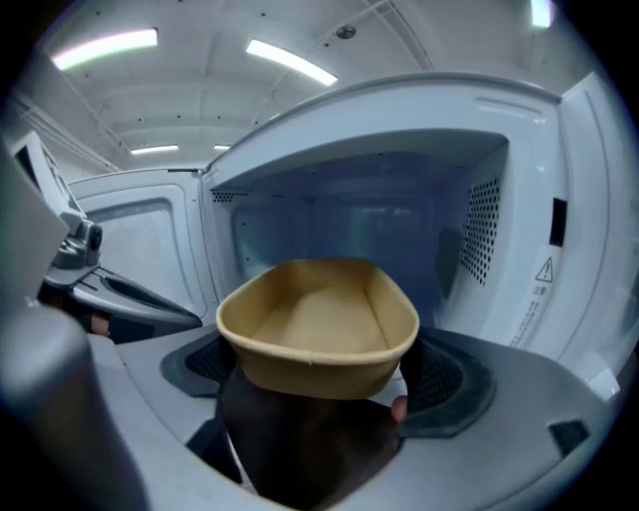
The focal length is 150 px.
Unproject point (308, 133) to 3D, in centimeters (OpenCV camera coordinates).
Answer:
(-0.7, -7.4, 7.9)

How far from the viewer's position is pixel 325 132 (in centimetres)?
7.3

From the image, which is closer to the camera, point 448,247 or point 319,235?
point 448,247

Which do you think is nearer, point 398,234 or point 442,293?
point 442,293

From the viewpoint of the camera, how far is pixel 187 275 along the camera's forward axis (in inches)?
6.64

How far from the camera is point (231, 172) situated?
0.132m

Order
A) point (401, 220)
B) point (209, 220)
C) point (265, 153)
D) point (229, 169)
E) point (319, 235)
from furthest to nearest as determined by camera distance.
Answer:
point (319, 235) → point (401, 220) → point (209, 220) → point (229, 169) → point (265, 153)

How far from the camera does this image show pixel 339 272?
0.538ft

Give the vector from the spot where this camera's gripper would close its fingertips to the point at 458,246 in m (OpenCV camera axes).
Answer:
(0.143, -0.059, 0.008)

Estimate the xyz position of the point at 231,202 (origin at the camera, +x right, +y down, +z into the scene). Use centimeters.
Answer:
(-13.2, -7.6, 20.1)

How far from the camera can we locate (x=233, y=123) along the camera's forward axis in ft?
9.690

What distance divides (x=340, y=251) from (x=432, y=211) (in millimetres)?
232

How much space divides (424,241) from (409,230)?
1.53 inches

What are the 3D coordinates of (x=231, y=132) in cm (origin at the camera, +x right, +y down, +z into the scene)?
(-251.4, -346.4, 326.3)

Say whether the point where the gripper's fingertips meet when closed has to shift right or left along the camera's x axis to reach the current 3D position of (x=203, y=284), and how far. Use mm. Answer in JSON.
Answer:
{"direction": "left", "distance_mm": 162}

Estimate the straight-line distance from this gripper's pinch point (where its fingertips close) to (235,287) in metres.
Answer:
0.177

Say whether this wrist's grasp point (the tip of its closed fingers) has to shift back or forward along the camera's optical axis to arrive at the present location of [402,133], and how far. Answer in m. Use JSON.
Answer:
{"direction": "back", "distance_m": 0.051}

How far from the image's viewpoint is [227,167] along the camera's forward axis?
13.5 cm

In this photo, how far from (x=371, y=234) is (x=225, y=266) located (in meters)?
0.305

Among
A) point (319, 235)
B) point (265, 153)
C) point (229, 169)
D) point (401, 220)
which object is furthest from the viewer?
point (319, 235)

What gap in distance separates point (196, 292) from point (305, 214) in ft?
0.952

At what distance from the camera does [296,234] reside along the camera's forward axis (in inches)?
14.48

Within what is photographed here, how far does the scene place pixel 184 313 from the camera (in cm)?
10.2

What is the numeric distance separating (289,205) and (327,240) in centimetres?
14.0

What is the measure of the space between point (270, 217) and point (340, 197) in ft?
0.572

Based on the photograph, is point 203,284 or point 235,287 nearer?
point 203,284

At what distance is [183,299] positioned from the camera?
0.557ft
